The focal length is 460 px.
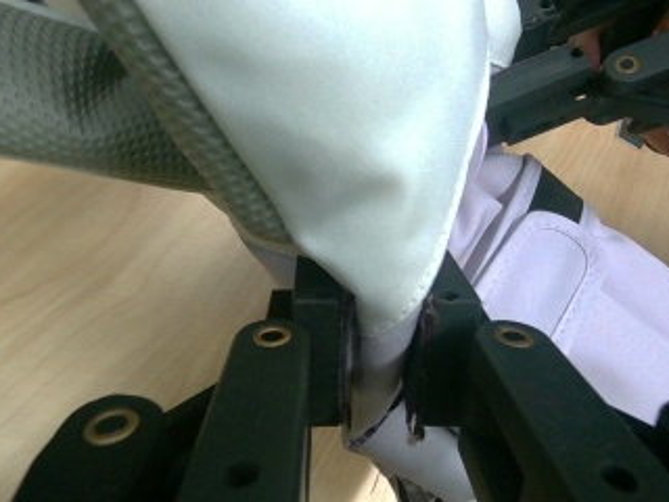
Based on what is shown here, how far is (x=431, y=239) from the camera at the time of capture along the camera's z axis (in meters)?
0.081

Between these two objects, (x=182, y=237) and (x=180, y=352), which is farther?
(x=182, y=237)

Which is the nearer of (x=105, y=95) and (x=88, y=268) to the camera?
(x=105, y=95)

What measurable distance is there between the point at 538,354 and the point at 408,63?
4.7 cm

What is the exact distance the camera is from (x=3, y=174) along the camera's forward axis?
9.66 inches

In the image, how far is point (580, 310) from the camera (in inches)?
3.65

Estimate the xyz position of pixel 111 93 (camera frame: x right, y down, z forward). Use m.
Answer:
(-0.039, -0.028, 0.079)

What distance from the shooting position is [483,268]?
0.317 feet

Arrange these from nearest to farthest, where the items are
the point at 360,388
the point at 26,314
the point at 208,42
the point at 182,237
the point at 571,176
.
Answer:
1. the point at 208,42
2. the point at 360,388
3. the point at 26,314
4. the point at 182,237
5. the point at 571,176

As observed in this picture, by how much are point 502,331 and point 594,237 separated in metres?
0.051

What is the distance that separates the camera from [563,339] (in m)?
0.088

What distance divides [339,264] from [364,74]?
3.1cm

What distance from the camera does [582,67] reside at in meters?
0.113

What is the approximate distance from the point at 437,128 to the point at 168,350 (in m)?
0.193

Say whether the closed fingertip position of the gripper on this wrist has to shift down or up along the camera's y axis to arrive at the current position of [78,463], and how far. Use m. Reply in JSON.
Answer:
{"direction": "down", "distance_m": 0.016}

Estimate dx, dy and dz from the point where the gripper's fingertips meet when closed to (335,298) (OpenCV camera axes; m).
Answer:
(-0.007, 0.000, -0.036)

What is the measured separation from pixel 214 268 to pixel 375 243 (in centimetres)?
18.7

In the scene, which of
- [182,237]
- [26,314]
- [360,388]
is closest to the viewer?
[360,388]

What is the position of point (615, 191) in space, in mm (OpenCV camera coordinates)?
(214, -45, 349)

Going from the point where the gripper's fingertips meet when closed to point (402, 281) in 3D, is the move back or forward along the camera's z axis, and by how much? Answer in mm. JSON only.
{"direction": "back", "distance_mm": 34}

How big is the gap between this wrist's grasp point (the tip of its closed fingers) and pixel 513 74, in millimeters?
66

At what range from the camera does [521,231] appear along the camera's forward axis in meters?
0.101

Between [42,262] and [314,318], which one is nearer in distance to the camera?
[314,318]

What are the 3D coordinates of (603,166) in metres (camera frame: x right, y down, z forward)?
(0.210, -0.066, 0.357)

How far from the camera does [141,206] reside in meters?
0.255

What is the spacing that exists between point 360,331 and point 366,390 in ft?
0.047

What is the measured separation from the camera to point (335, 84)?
6.5cm
